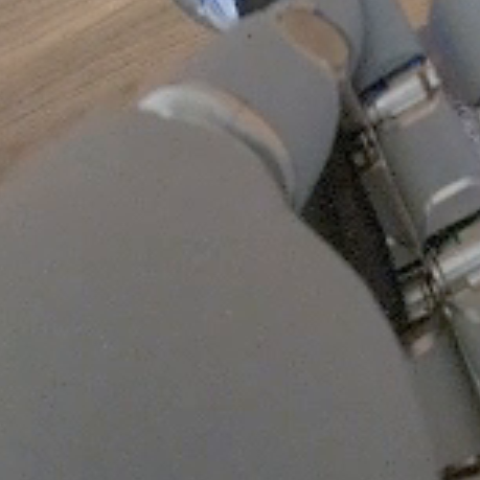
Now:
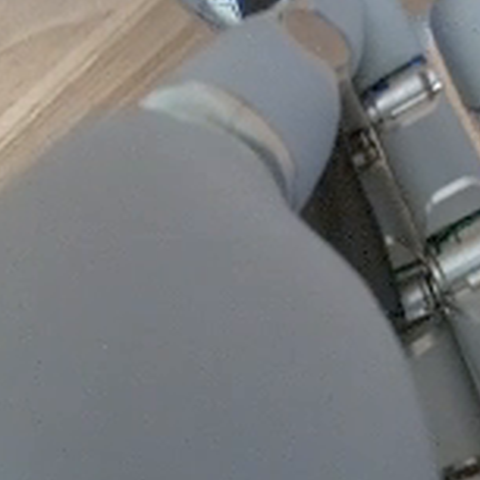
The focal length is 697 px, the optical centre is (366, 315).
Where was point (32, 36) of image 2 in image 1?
out of view
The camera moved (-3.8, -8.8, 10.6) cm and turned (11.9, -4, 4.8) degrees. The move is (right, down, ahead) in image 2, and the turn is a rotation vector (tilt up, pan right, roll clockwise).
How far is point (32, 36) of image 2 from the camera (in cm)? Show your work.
Same point in image 1: out of view, so can't triangulate
Depth by eye ≈ 21.4 cm
